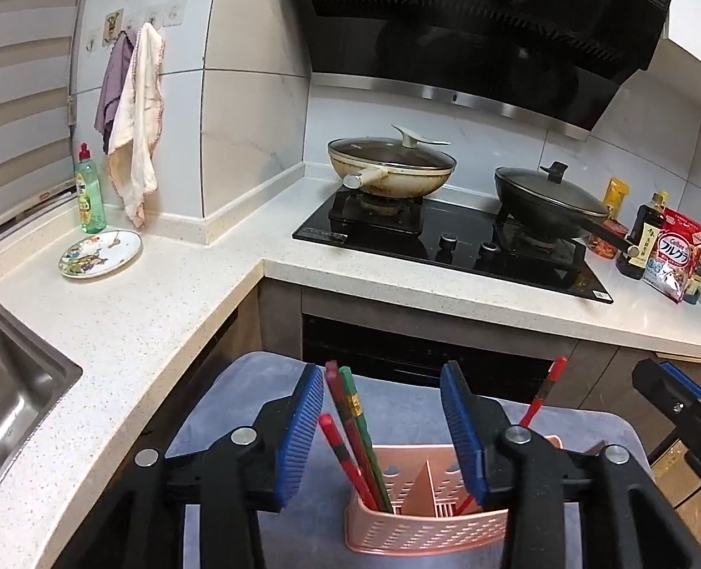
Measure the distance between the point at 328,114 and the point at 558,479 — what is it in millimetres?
1169

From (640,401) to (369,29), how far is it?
1270mm

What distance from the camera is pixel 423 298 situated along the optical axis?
2.034 feet

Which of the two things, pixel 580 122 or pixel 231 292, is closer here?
pixel 231 292

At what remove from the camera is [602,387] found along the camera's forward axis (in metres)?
0.650

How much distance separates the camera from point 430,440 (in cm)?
41.1

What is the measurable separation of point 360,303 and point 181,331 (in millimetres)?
344

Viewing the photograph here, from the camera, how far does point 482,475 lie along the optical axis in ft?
0.217

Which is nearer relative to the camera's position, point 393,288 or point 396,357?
point 393,288

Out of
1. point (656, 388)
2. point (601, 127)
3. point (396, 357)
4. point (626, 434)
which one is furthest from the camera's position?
point (601, 127)

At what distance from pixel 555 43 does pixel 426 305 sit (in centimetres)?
74.8

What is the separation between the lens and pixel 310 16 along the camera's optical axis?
72.5cm

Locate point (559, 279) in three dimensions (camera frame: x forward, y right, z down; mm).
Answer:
(699, 491, -11)

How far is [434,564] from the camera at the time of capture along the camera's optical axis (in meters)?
0.266

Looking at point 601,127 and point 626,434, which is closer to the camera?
point 626,434

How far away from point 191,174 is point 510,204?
2.377 feet

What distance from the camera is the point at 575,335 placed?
1.910 ft

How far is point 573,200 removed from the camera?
0.646 metres

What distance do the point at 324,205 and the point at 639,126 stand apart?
112.5cm

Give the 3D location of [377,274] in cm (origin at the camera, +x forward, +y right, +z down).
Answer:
(64.6, 5.2, -1.9)

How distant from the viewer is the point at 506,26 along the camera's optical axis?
0.601 meters

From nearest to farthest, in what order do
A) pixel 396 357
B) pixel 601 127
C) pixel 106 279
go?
1. pixel 106 279
2. pixel 396 357
3. pixel 601 127

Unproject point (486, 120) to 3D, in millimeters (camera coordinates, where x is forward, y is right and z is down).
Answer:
(935, 425, -526)
